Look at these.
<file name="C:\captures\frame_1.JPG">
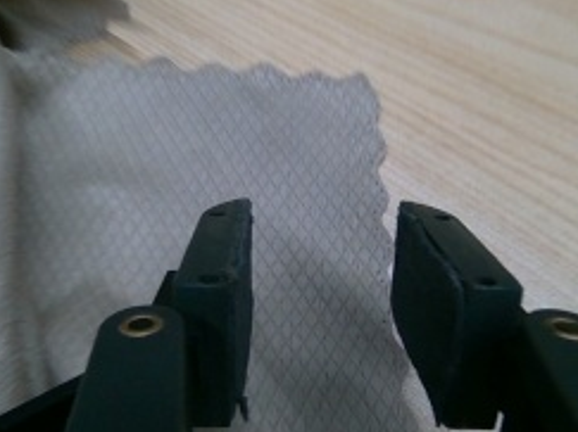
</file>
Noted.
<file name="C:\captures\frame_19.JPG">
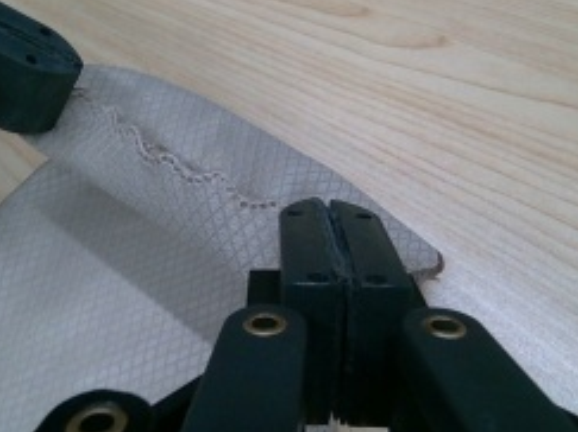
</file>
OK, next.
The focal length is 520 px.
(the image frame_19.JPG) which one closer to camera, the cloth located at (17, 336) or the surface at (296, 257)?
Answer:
surface at (296, 257)
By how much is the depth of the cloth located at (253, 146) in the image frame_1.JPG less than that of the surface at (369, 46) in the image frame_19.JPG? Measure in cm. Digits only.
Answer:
6.0
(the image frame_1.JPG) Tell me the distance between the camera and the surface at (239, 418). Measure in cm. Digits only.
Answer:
10.7
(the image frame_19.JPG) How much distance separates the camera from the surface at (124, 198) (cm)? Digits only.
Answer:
12.3
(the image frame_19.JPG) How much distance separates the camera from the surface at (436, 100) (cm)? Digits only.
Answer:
17.8
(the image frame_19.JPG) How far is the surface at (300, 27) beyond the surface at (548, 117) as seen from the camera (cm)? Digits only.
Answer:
3.5
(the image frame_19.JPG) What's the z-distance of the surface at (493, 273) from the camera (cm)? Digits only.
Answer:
14.4
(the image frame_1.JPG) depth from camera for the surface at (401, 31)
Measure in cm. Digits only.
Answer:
15.4
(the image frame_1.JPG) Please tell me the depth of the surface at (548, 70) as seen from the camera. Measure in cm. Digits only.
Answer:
15.0
